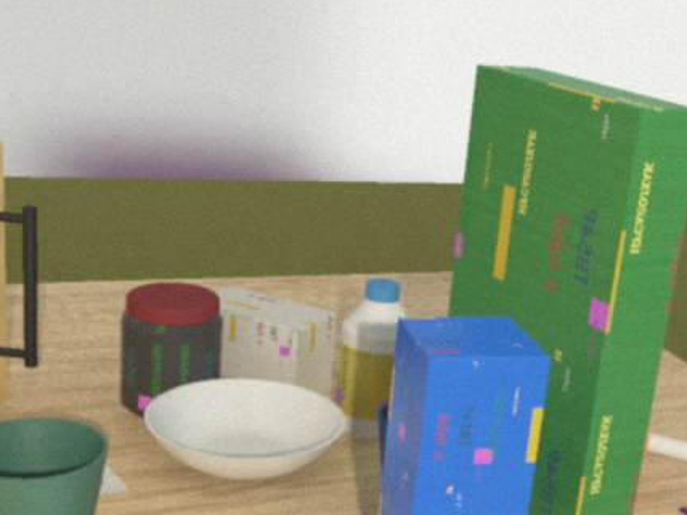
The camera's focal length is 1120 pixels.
camera depth of the box at 456,480 (m):
0.650
the jar at 167,340 depth from viewpoint (m):
0.953
shallower of the bottle at 368,356 and the spot at 342,305:
bottle at 368,356
estimated depth of the spot at 273,501 (m):
0.856
